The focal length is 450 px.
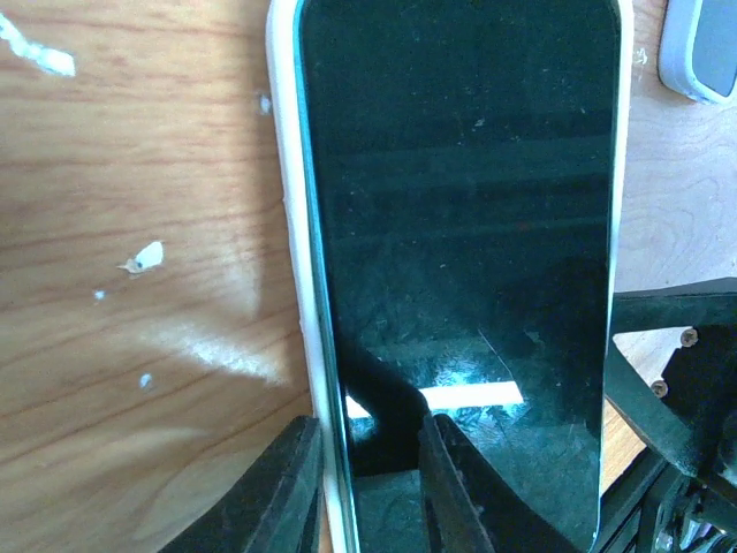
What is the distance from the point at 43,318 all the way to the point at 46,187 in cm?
1.9

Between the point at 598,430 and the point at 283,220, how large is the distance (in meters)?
0.093

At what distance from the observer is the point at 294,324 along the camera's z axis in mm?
94

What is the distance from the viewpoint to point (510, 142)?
0.087 m

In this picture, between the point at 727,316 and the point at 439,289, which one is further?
the point at 727,316

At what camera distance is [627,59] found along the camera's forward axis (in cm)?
8.9

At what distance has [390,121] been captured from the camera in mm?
81

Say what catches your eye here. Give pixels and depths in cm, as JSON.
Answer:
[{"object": "white phone case", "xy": [295, 230], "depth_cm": 8.3}]

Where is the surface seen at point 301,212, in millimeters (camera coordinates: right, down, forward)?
(-12, -12, 83)

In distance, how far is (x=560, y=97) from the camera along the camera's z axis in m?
0.086

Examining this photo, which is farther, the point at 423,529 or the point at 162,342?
the point at 423,529

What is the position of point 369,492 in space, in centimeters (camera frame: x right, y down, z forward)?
(0.1, 4.8, 10.0)

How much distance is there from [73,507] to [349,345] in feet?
0.176

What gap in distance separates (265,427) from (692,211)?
10.72 inches

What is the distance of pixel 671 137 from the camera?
0.213 meters

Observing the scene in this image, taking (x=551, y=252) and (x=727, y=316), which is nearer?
(x=551, y=252)

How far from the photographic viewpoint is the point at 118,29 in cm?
6.4

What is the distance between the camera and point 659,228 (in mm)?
225
